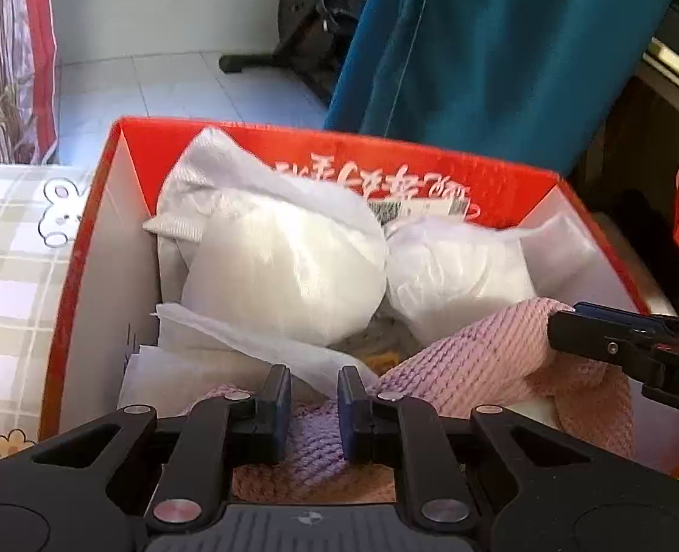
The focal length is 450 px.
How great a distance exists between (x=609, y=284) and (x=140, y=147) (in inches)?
11.54

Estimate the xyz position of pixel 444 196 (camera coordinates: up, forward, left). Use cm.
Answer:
(5.3, 29.5, -7.0)

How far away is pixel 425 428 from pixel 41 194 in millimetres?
377

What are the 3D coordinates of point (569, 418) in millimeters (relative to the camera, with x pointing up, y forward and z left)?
(-69, 195, -113)

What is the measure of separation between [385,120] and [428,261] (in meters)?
0.222

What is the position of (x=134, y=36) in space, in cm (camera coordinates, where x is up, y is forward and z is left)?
(97.1, 152.0, 81.7)

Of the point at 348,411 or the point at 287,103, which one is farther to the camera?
the point at 287,103

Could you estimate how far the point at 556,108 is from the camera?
41.0 cm

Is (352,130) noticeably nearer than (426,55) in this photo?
No

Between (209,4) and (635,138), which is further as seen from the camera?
(209,4)

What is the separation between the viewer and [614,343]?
0.163 meters

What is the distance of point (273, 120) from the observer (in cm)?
146.1

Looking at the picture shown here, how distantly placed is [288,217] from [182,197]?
59mm

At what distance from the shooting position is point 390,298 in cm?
24.6

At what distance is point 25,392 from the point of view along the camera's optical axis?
22.1cm

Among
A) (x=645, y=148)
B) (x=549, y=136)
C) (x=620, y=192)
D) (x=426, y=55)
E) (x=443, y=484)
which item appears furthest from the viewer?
(x=620, y=192)

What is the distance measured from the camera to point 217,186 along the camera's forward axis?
0.678ft

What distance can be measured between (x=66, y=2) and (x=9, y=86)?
1.125 meters

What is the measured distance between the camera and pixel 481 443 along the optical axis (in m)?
0.084

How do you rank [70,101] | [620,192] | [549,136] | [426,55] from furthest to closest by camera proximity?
[70,101]
[620,192]
[549,136]
[426,55]

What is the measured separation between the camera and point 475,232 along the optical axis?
0.259 metres

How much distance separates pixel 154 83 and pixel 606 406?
1695 millimetres

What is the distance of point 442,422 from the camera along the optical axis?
3.76 inches
